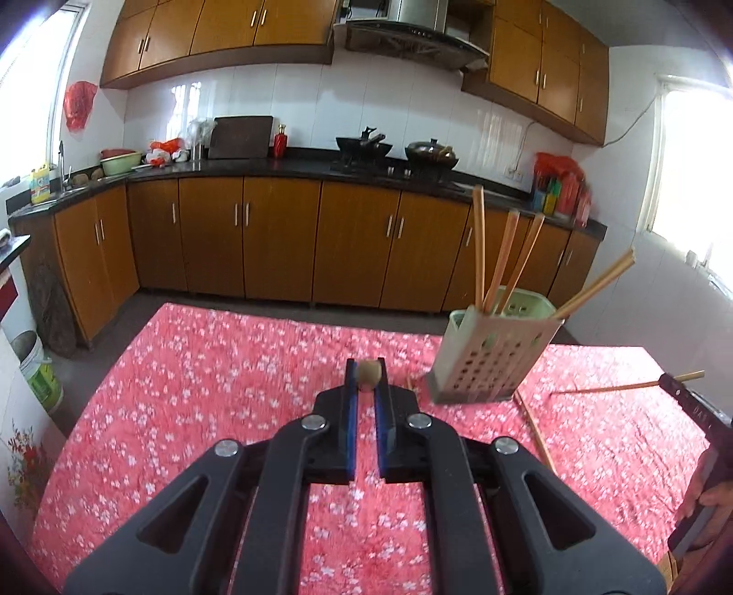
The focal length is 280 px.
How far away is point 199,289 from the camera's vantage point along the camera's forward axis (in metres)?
1.444

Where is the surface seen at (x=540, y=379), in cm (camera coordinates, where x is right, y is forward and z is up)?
(29.6, 39.5, -13.6)

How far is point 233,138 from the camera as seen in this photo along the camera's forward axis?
146.3cm

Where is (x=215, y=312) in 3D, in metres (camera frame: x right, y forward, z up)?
(-0.245, 0.414, -0.022)

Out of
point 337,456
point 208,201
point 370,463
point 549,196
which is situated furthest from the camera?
point 549,196

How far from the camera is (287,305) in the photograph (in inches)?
62.14

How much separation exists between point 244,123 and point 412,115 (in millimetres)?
1097

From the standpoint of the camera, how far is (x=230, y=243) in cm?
132.8

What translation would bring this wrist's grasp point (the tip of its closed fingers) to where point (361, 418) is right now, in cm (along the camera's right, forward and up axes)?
(-0.5, 17.1, -10.2)

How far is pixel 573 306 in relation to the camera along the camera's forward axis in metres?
0.258

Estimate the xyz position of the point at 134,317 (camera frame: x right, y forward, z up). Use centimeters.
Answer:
(-131.1, 119.5, -10.6)

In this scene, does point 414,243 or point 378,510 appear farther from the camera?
point 414,243

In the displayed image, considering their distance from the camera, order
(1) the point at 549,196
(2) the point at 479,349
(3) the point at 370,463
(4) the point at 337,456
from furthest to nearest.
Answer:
(1) the point at 549,196
(2) the point at 479,349
(3) the point at 370,463
(4) the point at 337,456

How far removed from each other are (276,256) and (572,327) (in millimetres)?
2166

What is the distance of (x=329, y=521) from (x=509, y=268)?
1687 millimetres

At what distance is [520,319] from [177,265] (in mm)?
1660

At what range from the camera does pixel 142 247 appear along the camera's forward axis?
1.261 meters

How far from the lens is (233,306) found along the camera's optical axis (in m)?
1.473

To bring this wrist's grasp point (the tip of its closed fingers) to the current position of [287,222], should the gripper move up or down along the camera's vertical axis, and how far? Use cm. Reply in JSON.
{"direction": "up", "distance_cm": 40.9}

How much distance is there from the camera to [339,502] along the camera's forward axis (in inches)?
8.24

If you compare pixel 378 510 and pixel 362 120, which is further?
pixel 362 120

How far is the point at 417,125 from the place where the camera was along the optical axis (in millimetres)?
1598

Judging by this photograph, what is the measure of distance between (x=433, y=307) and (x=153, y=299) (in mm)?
1739

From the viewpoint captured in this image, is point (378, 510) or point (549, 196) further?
point (549, 196)

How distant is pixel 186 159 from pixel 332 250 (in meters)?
1.252

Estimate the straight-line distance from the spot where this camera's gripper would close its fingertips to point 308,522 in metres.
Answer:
0.177

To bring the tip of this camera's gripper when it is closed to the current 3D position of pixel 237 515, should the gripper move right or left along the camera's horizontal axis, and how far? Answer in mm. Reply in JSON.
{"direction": "left", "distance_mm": 32}
